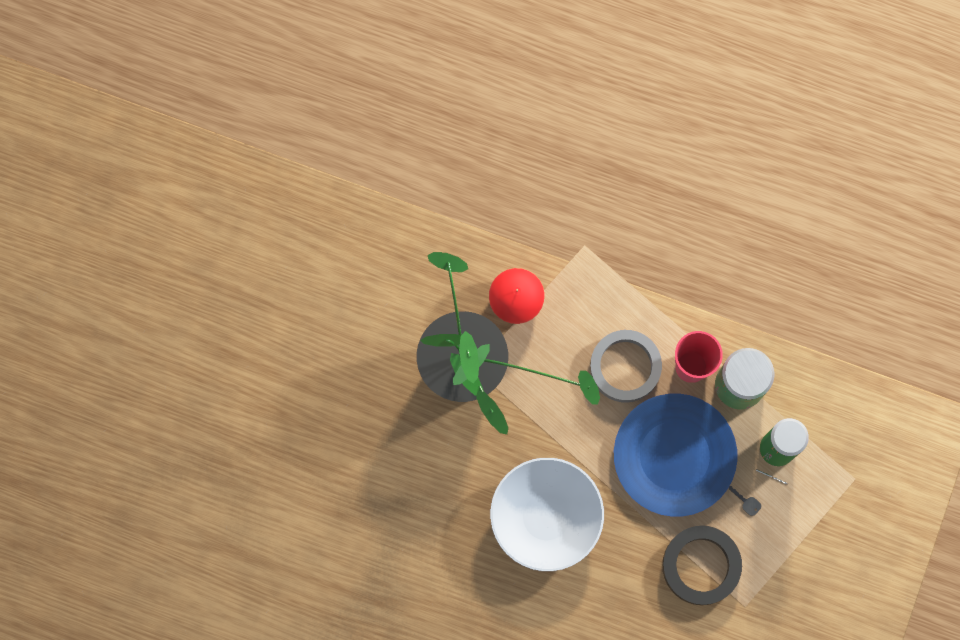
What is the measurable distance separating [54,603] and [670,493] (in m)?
0.91

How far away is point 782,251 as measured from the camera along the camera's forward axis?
13.680 feet

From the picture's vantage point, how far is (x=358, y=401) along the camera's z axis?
3.24 m

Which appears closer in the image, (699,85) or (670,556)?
(670,556)

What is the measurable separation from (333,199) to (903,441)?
0.91 meters

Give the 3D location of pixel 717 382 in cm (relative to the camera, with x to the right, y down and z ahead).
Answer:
(34.5, 9.1, 320.6)

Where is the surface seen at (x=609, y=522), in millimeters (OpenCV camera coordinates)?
(188, 294, 3209)

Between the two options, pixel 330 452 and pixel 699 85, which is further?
pixel 699 85

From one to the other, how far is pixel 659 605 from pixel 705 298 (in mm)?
1080

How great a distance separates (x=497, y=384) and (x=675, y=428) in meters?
0.29

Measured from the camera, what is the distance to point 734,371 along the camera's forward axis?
3137 millimetres

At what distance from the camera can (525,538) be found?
3.20 meters

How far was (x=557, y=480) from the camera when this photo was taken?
3.21m

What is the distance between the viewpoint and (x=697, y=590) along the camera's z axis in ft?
10.47

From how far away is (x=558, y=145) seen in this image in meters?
4.21

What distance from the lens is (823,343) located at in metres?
4.14
